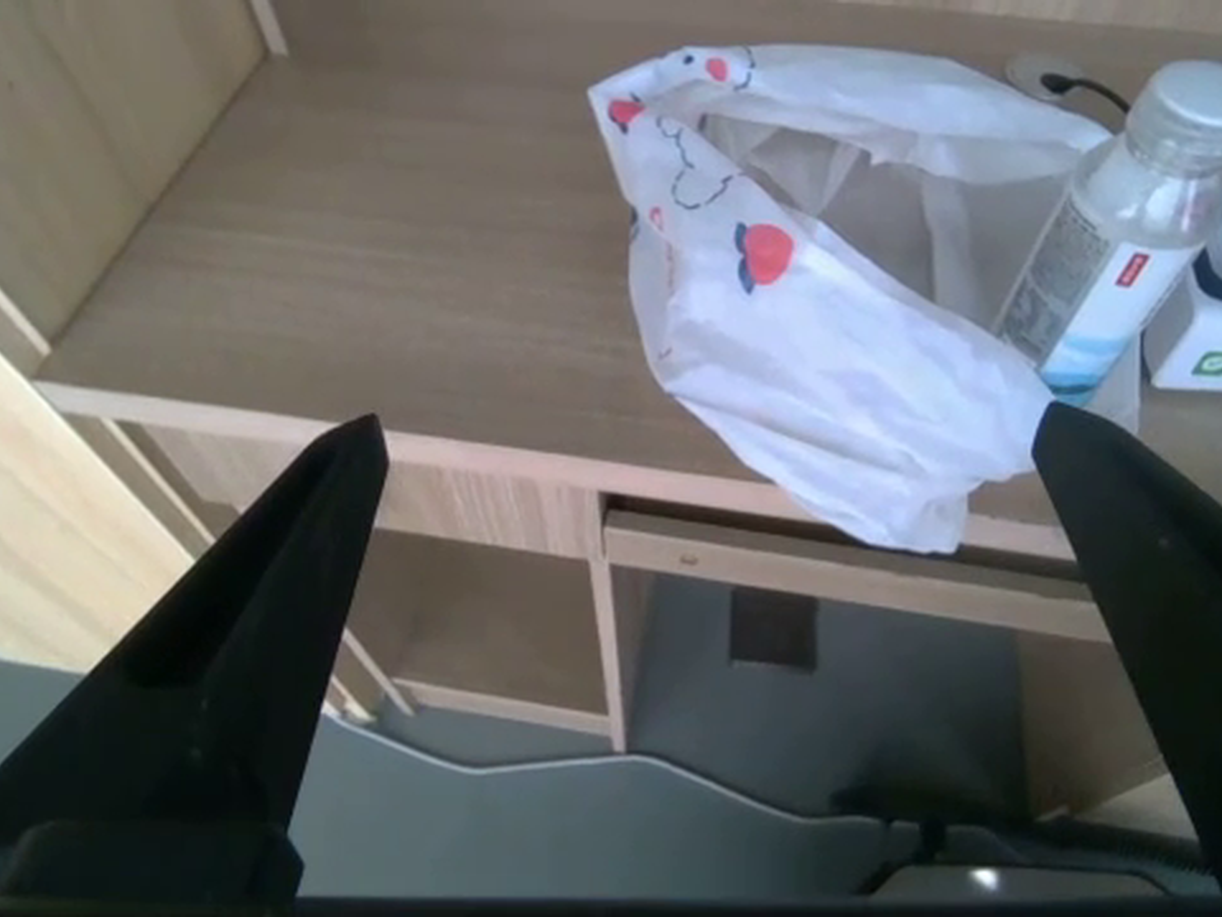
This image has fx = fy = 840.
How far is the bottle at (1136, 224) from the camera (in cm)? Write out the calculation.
True span ≈ 5.4 cm
Endpoints: (1072, 178), (1190, 262)
Span in the image = √((1190 − 1072)² + (262 − 178)²) = 145 px
Distance from the camera = focal length × true span / span in the image = 840 × 5.4 / 145 = 31.3 cm
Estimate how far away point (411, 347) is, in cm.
47.2
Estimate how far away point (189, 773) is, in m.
0.08
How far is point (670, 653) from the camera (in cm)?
109.6
